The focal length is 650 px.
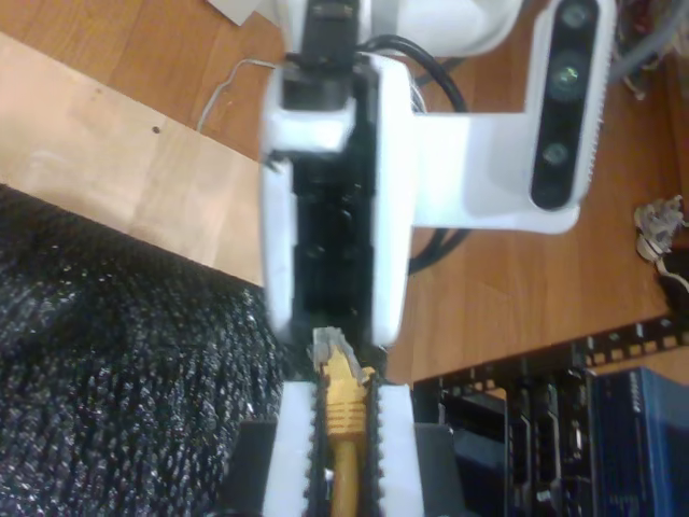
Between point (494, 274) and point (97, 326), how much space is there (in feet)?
6.704

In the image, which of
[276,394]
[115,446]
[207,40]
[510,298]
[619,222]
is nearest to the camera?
[115,446]

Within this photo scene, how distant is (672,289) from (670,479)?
3.104 m

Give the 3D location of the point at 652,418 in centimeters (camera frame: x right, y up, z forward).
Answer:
(22.2, -12.0, 48.8)

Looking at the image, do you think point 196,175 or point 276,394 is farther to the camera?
point 196,175

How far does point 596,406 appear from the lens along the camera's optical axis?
0.515 m

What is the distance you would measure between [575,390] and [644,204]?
312.6cm

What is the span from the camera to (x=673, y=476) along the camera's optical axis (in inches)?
18.89

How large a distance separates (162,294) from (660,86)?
413.8cm

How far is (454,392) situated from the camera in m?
0.680

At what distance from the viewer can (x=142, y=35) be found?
74.08 inches

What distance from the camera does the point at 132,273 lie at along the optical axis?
0.502 meters

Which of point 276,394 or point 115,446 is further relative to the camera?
point 276,394

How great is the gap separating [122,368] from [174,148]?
286 millimetres

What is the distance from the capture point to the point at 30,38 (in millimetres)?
1665

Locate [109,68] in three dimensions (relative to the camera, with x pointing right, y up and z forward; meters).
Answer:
(-0.652, 0.504, 1.773)

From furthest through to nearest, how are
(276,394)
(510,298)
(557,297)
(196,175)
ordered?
(557,297), (510,298), (196,175), (276,394)

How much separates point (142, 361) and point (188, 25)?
1.728 meters

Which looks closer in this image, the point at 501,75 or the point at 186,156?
the point at 186,156

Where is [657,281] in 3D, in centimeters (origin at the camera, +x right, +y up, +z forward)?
(147.4, -12.3, 319.6)

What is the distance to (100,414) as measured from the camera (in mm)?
460

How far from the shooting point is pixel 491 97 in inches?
106.39

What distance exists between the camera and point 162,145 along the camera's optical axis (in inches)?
26.67
